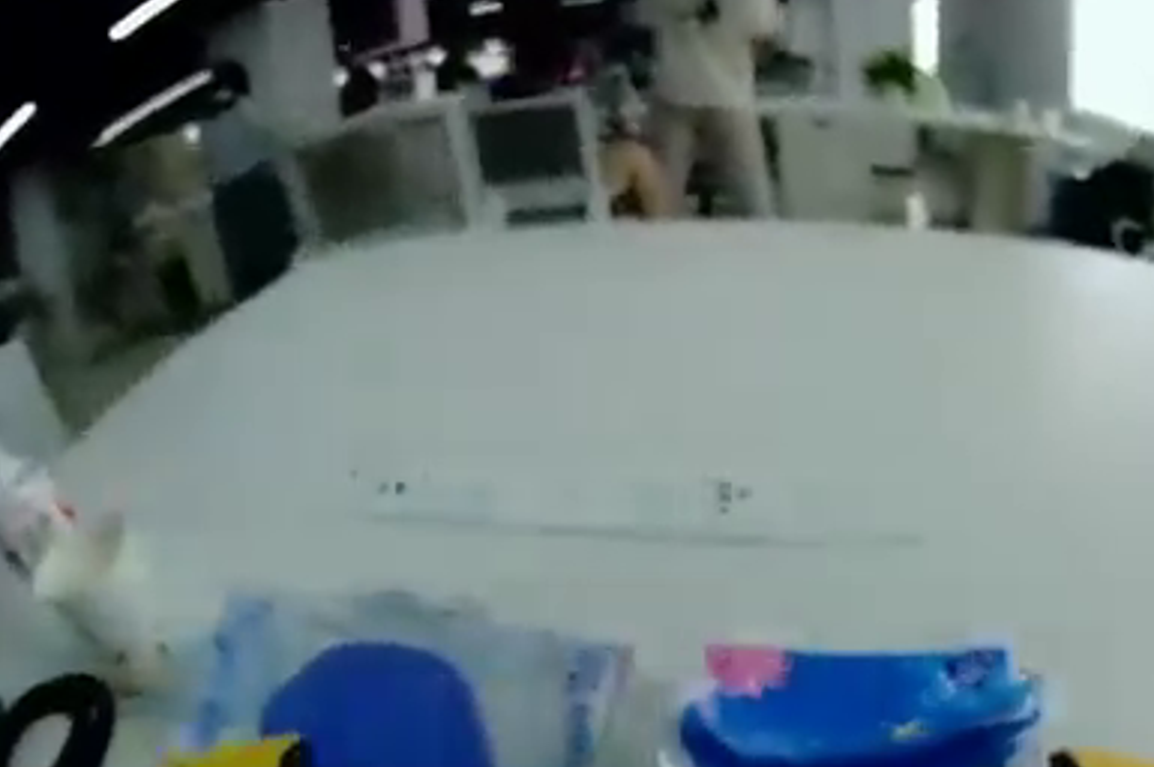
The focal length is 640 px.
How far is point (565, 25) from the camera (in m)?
2.51
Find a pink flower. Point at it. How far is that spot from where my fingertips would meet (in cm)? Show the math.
Where the fingertips would meet: pixel (717, 738), depth ≈ 12.8 cm
Pink flower: pixel (744, 669), depth ≈ 24.5 cm
Forward = object depth − fingertip depth = 24.5 − 12.8 = 11.7 cm
Right of the fingertips ≈ 2.1 cm
Down from the fingertips ≈ 2.1 cm
Straight-line distance = √(forward² + right² + down²) = √(11.7² + 2.1² + 2.1²) = 12.1 cm
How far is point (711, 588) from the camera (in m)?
0.29
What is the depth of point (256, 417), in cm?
46.0
